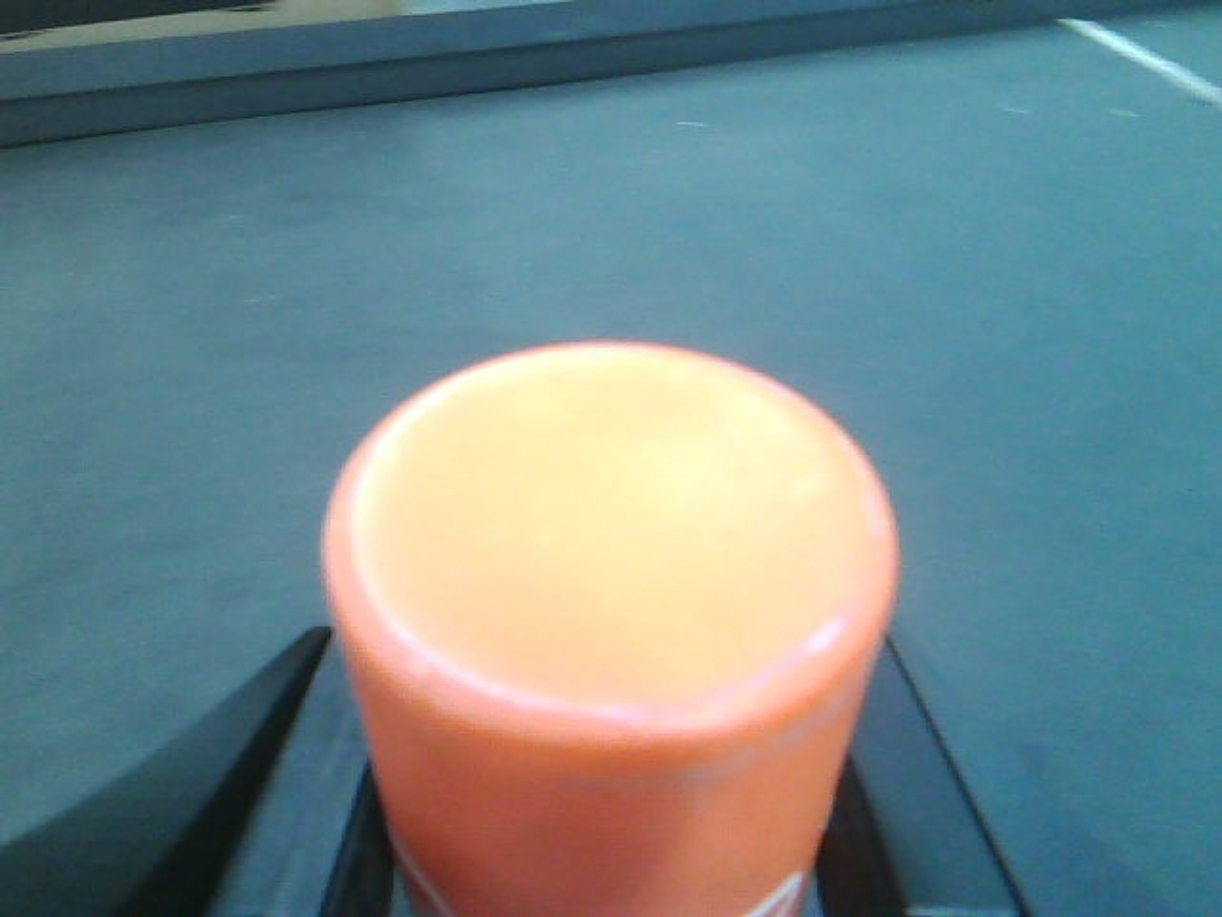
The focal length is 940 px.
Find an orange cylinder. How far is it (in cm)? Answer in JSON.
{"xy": [613, 558], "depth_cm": 7.9}
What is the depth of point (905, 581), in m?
0.462
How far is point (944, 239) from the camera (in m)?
0.703
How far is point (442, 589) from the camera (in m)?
0.075
